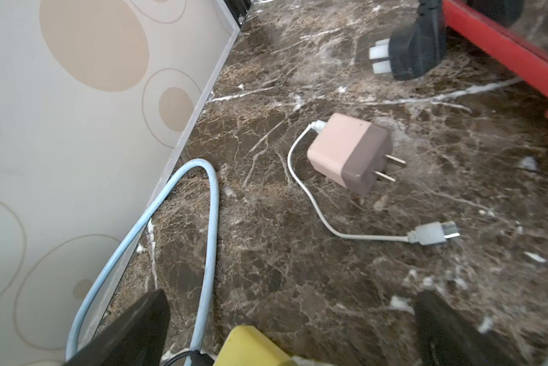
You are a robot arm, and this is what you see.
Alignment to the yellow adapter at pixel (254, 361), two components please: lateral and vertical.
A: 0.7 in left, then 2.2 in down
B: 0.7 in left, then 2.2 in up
A
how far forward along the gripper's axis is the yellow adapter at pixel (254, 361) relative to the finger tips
0.4 in
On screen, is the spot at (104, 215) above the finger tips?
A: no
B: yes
B
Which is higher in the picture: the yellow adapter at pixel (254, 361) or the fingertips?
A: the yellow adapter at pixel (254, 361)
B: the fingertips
B
